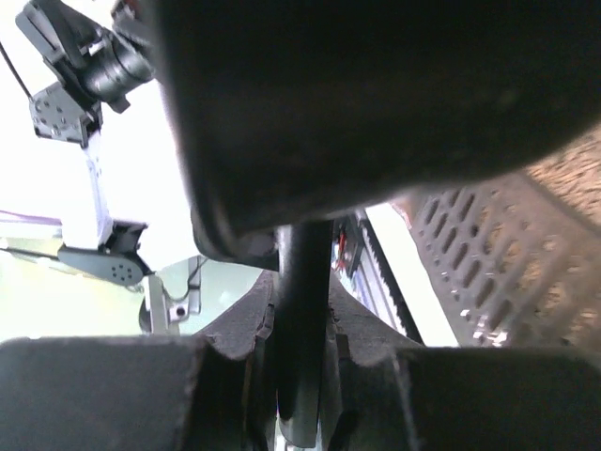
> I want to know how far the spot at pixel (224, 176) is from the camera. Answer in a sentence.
The depth is 6.0 centimeters.
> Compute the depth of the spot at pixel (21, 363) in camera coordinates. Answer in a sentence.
It's 3.3 centimeters away.
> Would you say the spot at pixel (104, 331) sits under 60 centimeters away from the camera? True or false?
false
